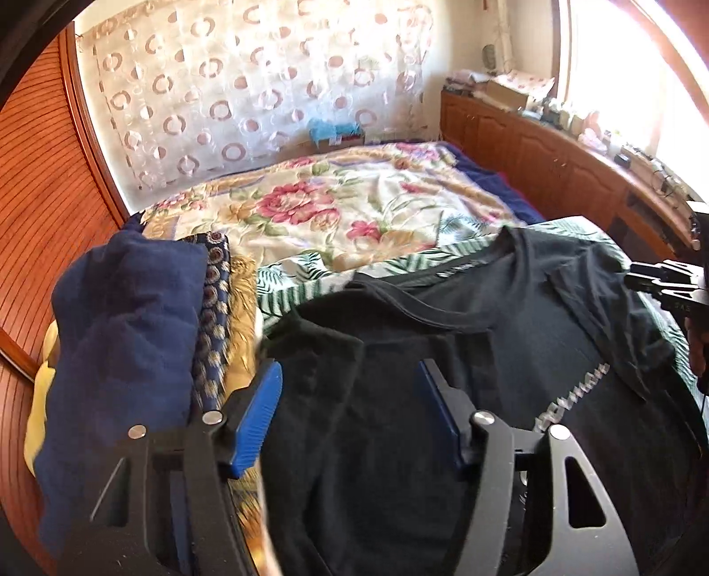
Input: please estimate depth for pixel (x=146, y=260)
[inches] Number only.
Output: 5.4
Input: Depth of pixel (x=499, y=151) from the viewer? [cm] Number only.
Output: 133.4
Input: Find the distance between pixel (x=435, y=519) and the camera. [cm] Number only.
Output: 12.5
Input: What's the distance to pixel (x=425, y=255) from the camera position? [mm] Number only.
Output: 279
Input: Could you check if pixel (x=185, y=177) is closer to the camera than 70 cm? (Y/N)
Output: N
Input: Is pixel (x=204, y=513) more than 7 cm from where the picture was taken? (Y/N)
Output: N
